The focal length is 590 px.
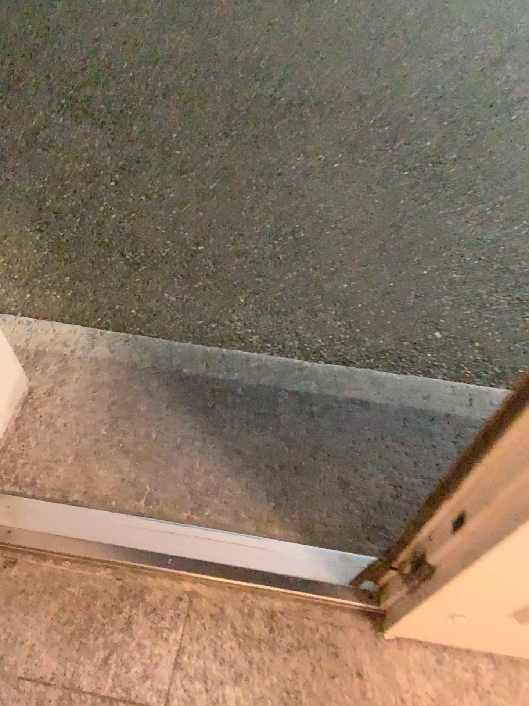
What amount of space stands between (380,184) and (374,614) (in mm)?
1504

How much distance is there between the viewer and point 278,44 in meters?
2.64

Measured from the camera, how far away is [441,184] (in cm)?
216

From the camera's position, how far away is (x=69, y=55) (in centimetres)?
245

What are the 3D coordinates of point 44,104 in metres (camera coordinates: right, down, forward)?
(-0.84, -0.93, 2.26)

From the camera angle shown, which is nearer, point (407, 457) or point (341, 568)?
point (341, 568)

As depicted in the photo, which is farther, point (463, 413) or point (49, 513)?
point (463, 413)

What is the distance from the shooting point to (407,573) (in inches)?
37.8

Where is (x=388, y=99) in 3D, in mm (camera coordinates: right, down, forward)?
(525, -1034, 2463)

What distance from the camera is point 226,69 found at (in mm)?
2494

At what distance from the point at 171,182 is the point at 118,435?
1062 millimetres

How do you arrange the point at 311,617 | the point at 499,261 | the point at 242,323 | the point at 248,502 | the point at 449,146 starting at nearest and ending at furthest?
the point at 311,617 → the point at 248,502 → the point at 242,323 → the point at 499,261 → the point at 449,146

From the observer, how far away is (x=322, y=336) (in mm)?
1717

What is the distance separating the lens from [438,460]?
4.37 feet

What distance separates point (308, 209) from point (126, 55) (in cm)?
116

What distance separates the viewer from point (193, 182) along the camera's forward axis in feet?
6.78

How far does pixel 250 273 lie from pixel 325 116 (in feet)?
3.01

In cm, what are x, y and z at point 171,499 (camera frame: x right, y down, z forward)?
(-20, 33, 125)

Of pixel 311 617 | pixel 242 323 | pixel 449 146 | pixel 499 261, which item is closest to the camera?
pixel 311 617

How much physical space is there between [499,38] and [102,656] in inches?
121

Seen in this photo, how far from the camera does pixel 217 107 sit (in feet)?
7.66

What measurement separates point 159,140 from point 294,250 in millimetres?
728

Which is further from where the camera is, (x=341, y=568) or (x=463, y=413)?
(x=463, y=413)
